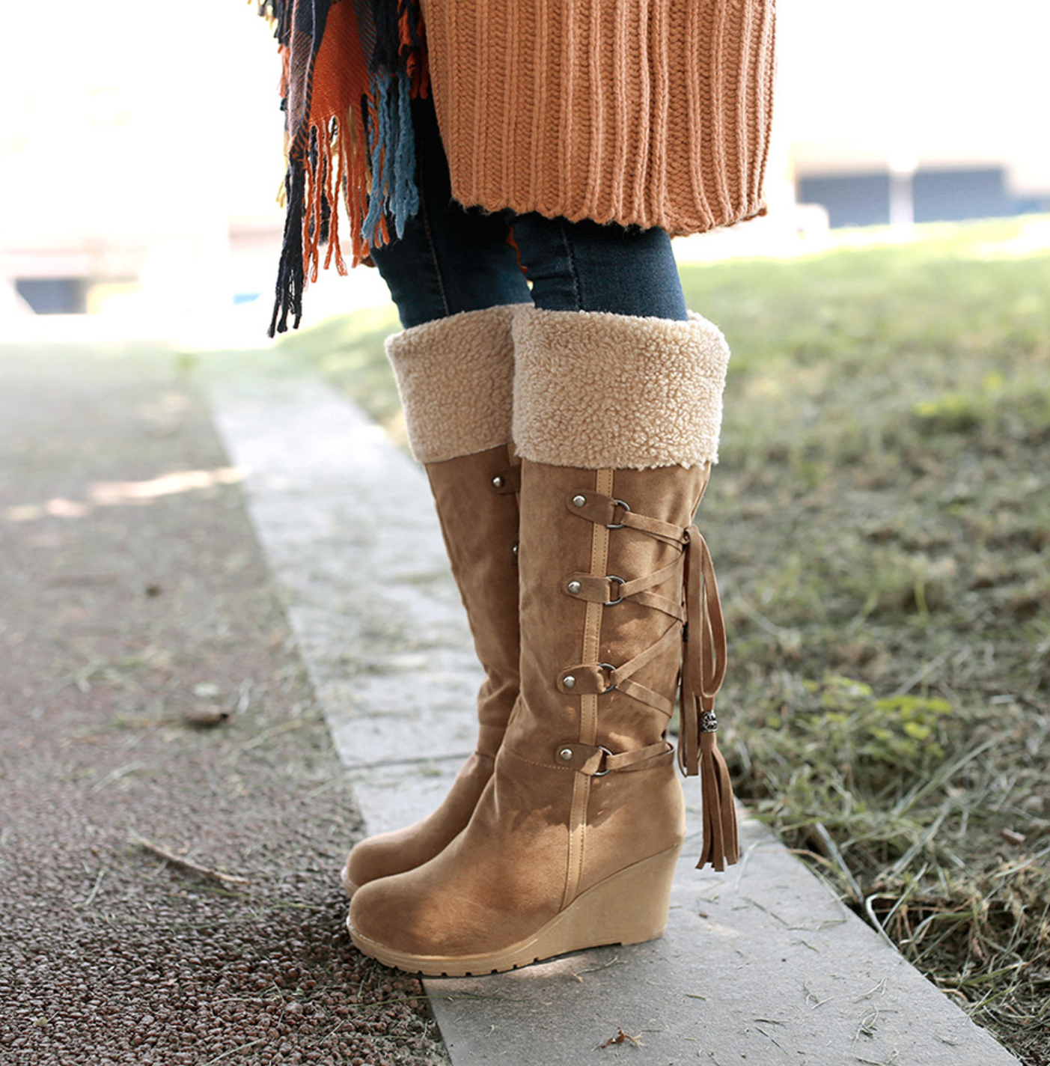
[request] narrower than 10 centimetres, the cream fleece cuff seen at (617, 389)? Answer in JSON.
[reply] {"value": false}
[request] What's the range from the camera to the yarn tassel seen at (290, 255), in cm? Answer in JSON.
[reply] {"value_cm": 103.9}
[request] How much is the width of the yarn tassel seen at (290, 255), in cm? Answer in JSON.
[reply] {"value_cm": 1.2}
